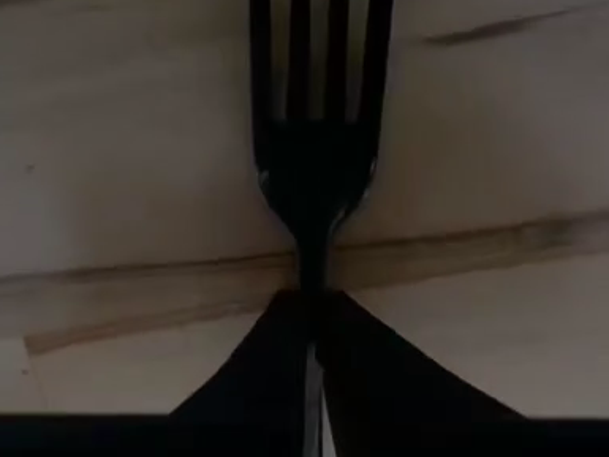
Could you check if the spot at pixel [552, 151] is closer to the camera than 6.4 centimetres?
No.

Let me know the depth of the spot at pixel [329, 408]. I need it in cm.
9.2 centimetres.

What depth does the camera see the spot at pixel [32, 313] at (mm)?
96 millimetres.

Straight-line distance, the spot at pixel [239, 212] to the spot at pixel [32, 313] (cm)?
4.6 centimetres.

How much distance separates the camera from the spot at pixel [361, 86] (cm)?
8.2 centimetres.

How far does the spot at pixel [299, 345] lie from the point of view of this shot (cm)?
7.9 centimetres.

